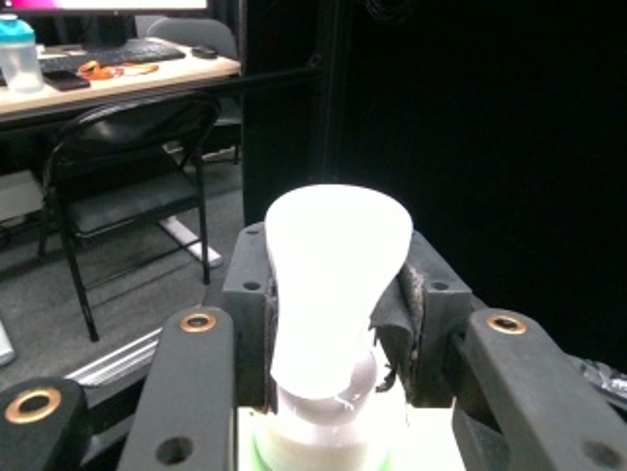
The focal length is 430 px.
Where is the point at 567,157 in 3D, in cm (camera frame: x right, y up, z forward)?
(59.1, 18.1, 102.3)

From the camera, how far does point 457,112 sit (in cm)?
116.0

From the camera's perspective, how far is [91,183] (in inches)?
46.91

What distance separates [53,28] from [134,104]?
85.0 centimetres

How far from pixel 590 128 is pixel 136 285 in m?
1.44

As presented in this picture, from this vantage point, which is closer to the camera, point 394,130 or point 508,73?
point 508,73

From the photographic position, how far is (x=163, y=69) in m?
1.18

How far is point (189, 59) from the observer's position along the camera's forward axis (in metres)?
1.31

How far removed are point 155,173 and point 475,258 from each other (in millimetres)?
1012

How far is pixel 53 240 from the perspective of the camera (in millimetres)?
1713

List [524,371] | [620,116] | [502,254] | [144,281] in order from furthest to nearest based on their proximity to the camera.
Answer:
[144,281], [502,254], [620,116], [524,371]

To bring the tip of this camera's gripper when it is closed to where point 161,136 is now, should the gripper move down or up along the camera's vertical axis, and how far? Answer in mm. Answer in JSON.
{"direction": "up", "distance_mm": 266}

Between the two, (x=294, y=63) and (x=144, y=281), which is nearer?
(x=294, y=63)

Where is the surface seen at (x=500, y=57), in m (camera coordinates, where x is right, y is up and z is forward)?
(0.443, 0.422, 1.031)

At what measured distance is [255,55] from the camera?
1169mm

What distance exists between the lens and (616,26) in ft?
2.85

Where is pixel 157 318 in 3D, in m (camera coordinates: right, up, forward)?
(-0.523, -0.279, 1.397)

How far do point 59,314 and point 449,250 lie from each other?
1296mm

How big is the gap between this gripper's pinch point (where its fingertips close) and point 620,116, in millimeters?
1061

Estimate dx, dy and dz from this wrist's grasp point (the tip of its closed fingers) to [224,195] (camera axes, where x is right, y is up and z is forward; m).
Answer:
(-0.454, 0.209, 2.006)

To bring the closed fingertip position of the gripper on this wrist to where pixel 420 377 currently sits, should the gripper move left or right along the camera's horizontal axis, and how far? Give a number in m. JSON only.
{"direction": "right", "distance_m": 0.018}

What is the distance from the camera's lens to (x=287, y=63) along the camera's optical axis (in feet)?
4.10

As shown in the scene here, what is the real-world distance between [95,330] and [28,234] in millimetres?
762

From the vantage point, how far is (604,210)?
1019 mm

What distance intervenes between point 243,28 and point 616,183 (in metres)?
0.96

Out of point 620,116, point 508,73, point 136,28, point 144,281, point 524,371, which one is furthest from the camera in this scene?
point 136,28

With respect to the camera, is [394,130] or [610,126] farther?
[394,130]
